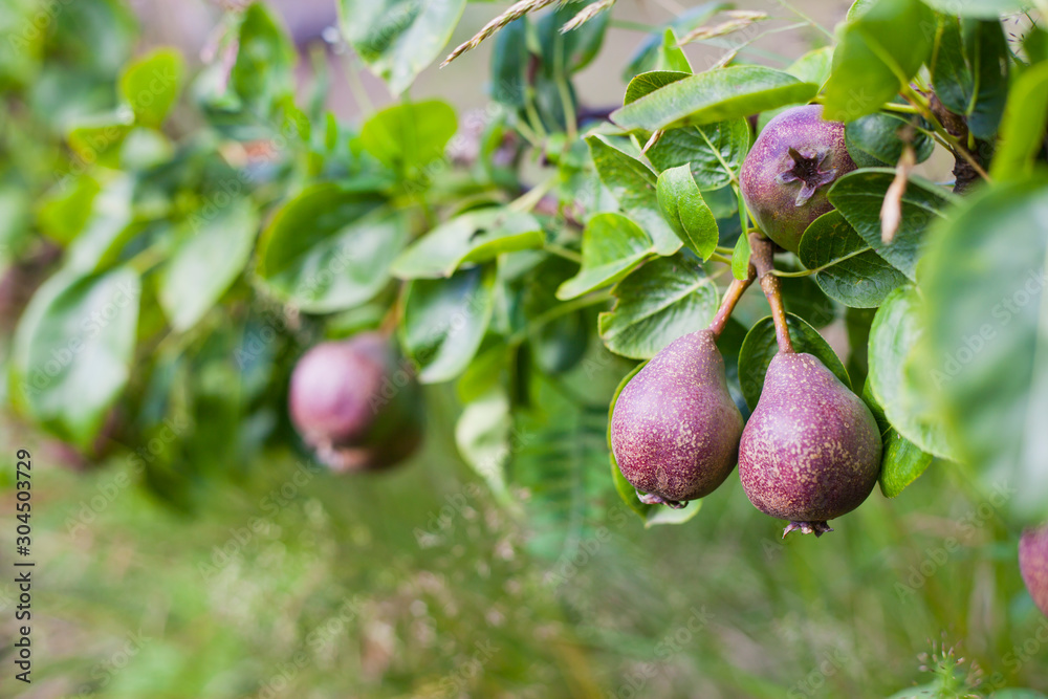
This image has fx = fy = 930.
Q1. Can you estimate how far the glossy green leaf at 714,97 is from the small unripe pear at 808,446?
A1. 0.106 m

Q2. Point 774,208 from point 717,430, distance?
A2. 0.074 m

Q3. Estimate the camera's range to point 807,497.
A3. 0.275 m

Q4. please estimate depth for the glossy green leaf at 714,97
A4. 0.274 m

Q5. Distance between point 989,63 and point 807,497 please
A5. 0.139 m

